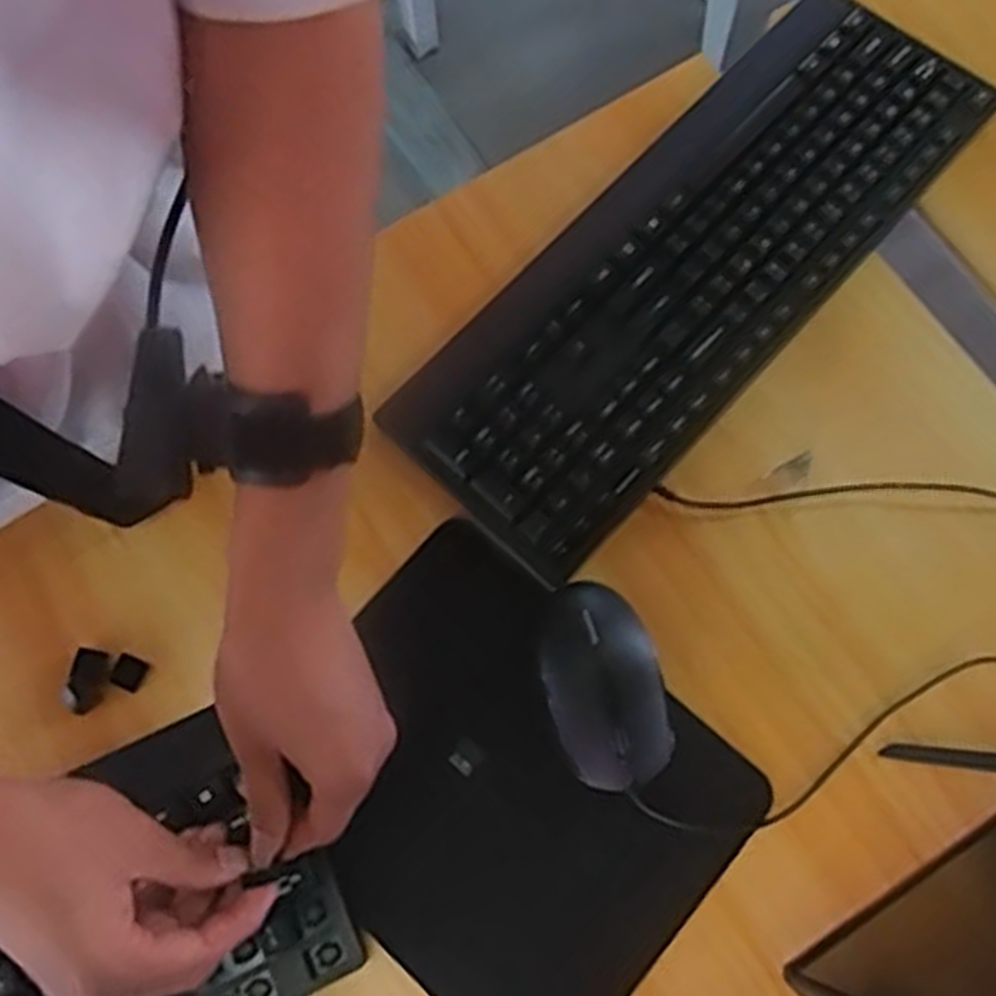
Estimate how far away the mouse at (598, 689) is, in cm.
54.8
